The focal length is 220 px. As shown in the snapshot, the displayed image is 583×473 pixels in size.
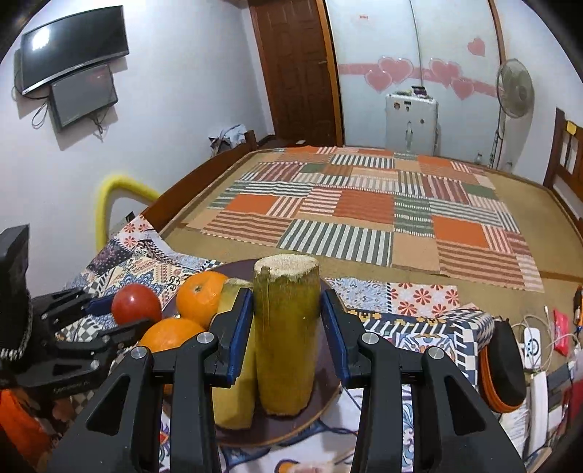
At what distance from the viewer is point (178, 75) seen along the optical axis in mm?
1239

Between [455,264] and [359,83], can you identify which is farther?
[359,83]

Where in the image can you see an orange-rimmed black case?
(501, 368)

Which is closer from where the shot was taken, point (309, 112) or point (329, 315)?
point (329, 315)

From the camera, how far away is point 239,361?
0.078 m

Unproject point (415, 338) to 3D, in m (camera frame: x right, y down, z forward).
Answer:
(0.123, 0.091, 0.171)

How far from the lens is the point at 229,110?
74.89 inches

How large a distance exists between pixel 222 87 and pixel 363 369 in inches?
92.06

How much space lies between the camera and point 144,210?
0.687m

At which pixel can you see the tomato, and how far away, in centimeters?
(136, 304), 15.3 centimeters

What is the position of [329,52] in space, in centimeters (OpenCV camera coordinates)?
(35.6, -150.7, 129.3)

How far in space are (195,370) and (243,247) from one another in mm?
562

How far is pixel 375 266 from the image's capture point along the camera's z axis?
19.15 inches

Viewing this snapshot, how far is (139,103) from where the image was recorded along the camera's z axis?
1.033 metres

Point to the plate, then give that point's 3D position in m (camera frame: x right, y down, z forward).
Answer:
(321,408), at (0.026, 0.116, 0.125)

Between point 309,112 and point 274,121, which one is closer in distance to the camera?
point 309,112

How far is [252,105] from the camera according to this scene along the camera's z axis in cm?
224.6

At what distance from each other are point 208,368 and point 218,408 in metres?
0.085

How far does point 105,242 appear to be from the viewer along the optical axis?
1013 millimetres

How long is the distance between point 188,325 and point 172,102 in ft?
5.717
